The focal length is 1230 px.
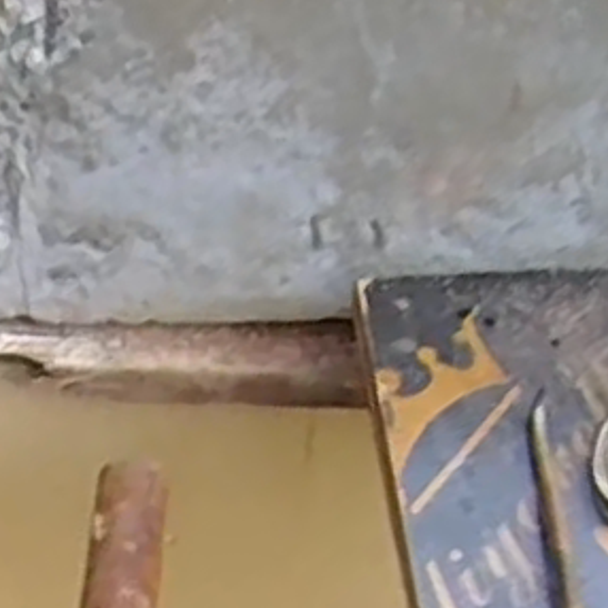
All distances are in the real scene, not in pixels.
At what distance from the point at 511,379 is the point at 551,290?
8.6 cm

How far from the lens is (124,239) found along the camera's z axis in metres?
0.790

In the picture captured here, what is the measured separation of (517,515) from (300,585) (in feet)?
1.203

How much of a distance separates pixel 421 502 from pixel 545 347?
0.144 meters

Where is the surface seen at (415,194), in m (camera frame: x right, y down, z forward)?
(0.071, -0.069, 0.776)

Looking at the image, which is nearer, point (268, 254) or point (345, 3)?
point (345, 3)

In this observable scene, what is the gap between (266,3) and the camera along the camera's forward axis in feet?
2.188

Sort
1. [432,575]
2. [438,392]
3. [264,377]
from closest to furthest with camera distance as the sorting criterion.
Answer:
[432,575] → [438,392] → [264,377]

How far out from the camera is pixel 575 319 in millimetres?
782

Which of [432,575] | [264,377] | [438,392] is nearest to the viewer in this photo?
[432,575]

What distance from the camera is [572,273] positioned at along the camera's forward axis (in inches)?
31.93

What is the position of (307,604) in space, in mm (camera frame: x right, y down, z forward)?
(3, 240, 1014)

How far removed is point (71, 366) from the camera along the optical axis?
2.725ft

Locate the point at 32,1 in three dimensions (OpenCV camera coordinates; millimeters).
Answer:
(-149, -167, 668)

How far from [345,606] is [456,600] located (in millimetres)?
379

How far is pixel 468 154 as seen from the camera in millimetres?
758

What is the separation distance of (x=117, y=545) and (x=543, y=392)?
0.279 meters

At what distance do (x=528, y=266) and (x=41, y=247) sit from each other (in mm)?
322

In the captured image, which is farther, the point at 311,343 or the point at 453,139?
the point at 311,343

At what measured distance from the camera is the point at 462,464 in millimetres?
706

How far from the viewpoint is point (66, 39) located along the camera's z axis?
68.1cm

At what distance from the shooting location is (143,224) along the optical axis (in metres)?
0.781

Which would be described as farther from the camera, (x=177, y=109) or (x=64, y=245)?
(x=64, y=245)
